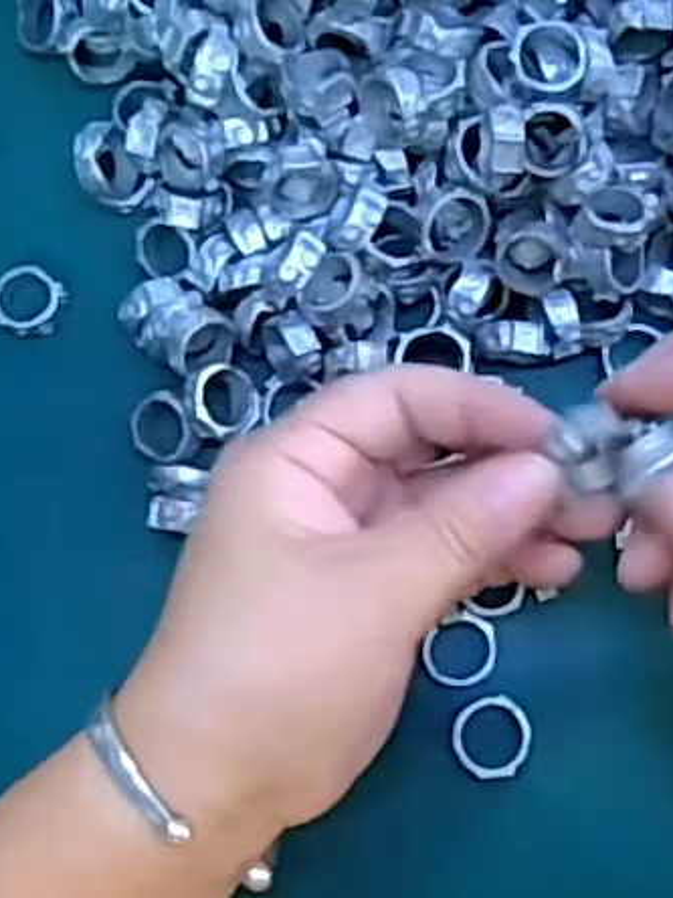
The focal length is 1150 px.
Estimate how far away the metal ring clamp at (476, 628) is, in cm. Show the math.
Opposite edges: (420, 649), (498, 649)
True size ≈ 2.2 cm
Size in the image = 498 - 420 = 78 px
Depth = focal length * true size / size in the image = 1150 * 2.2 / 78 = 32.4 cm
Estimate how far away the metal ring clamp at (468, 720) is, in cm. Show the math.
Opposite edges: (491, 695), (491, 781)
True size ≈ 2.5 cm
Size in the image = 781 - 695 = 86 px
Depth = focal length * true size / size in the image = 1150 * 2.5 / 86 = 33.4 cm
